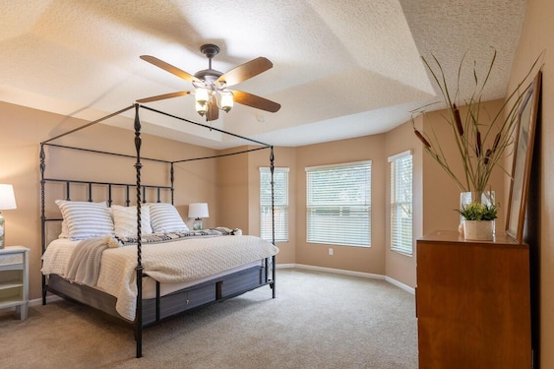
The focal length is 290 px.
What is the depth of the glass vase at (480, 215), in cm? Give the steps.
Opposite edges: (476, 192), (476, 241)
Real span ≈ 27.3 cm
Span in pixels = 241 - 192 = 49 px
Distance = focal length · real span / span in pixels = 290 · 27.3 / 49 = 161.6 cm
